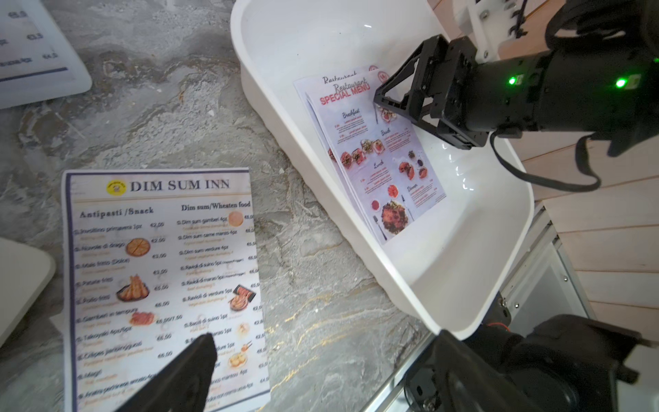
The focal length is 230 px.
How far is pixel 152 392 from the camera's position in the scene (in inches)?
2.56

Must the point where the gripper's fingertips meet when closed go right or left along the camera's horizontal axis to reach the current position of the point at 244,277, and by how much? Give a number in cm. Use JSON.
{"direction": "left", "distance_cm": 7.5}

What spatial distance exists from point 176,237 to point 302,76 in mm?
209

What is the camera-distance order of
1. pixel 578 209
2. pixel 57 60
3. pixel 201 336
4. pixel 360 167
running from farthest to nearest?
pixel 578 209
pixel 360 167
pixel 57 60
pixel 201 336

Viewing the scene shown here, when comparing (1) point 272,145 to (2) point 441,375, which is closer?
(2) point 441,375

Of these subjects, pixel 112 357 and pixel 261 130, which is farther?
pixel 261 130

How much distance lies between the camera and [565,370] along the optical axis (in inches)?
7.73

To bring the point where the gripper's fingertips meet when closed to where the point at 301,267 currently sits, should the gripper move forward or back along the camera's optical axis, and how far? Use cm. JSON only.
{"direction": "forward", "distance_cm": 14.6}

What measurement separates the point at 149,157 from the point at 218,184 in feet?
0.196

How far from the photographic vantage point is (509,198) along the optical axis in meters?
0.302

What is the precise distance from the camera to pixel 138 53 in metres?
0.211

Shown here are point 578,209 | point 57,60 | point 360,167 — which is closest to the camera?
point 57,60

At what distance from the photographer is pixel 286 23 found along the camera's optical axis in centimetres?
24.0

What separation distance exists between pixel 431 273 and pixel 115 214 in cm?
33.2

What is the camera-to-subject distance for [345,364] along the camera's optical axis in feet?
0.801

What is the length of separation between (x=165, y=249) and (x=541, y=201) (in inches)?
23.42

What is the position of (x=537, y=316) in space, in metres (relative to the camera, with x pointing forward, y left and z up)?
(0.375, -0.348, -0.161)

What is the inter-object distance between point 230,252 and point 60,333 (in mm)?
123

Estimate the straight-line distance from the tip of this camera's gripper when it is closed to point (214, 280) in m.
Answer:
0.151

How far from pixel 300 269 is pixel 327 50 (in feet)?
0.824

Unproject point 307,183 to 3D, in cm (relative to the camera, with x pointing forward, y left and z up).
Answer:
(24.6, 1.8, 2.7)

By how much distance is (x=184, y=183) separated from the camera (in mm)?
209

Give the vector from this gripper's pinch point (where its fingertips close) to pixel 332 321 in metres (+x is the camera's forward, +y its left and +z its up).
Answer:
(0.151, -0.009, -0.060)

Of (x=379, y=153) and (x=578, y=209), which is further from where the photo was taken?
(x=578, y=209)

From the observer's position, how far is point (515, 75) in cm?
18.7

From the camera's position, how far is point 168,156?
0.686 ft

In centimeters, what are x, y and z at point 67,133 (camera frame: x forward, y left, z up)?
(18.4, 20.4, 5.8)
